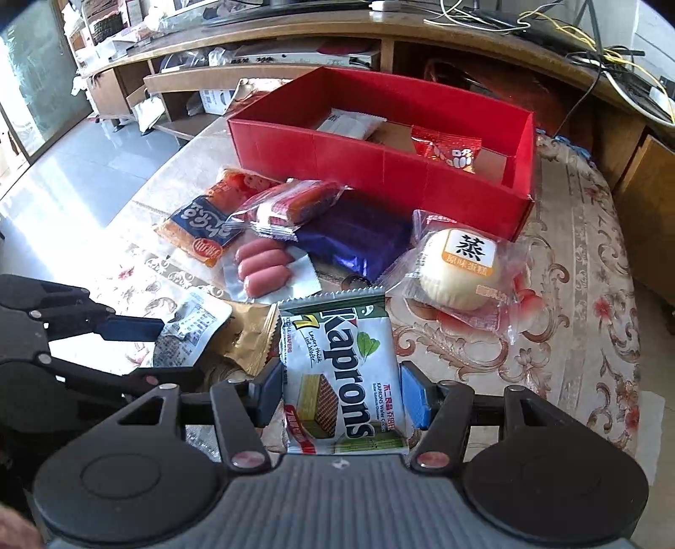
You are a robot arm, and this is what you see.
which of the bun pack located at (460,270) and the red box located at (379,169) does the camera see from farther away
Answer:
the red box
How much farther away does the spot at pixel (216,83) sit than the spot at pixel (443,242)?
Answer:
31.2 cm
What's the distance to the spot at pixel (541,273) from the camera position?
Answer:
23.0 cm
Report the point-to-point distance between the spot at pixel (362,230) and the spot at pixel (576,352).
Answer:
19.8 cm
